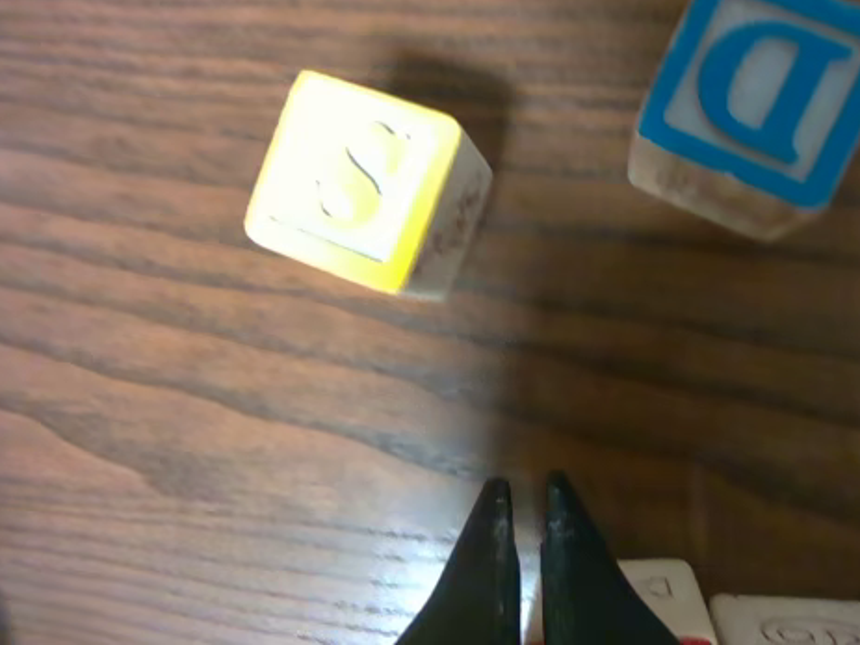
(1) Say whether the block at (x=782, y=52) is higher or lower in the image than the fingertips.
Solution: higher
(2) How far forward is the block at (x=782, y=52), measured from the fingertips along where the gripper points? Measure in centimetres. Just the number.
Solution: 2.5
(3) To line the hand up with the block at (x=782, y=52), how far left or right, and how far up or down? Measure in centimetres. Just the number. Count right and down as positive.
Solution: (4.0, -6.9)
